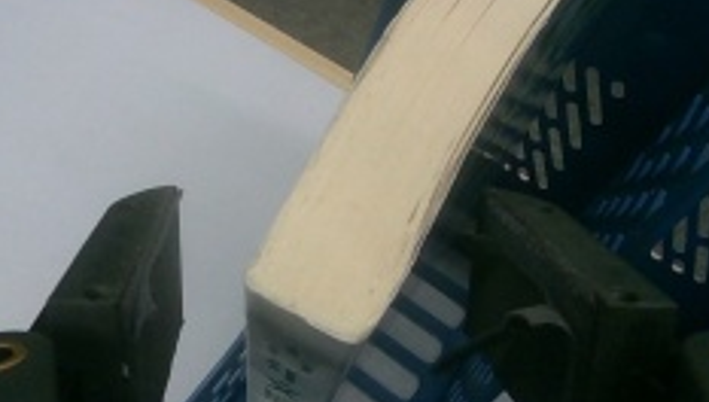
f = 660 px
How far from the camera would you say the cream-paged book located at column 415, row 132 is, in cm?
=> around 10.5 cm
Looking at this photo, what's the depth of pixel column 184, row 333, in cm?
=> around 33.8 cm
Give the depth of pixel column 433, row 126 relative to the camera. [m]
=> around 0.106 m
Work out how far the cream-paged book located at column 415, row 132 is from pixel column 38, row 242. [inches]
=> around 12.0 in
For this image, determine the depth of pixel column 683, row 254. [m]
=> around 0.324 m
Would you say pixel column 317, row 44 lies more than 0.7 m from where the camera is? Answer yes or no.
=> yes
